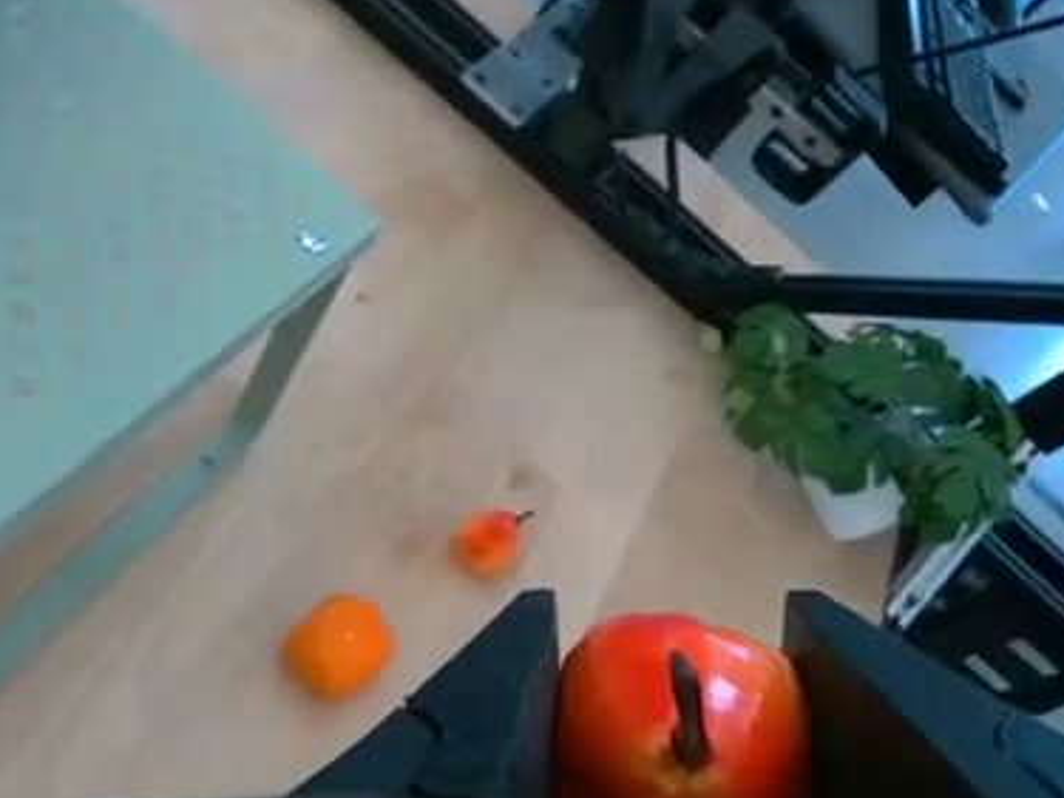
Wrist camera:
### If a grayscale depth render shows close things white and distant things black, which would be blacker, the small orange fruit at (341, 640) or the green plant?
the green plant

### If a robot misplaced the green plant onto the small orange fruit at (341, 640)'s location, which direction in the image fixes it, left or right?
right

### If a sorter got both items wrong, which would it have put in the 'small' bin: the green plant or the small orange fruit at (341, 640)?
the green plant

### Claim one says the green plant is the smaller object; claim two says the small orange fruit at (341, 640) is the smaller object. Which is right, claim one or claim two?
claim two

### If the camera moved only as far as the green plant is away, would it still fall short of the small orange fruit at (341, 640)?
no

### Which way would a fan aimed from the small orange fruit at (341, 640) at the green plant push the air, left or right as seen by the camera?
right

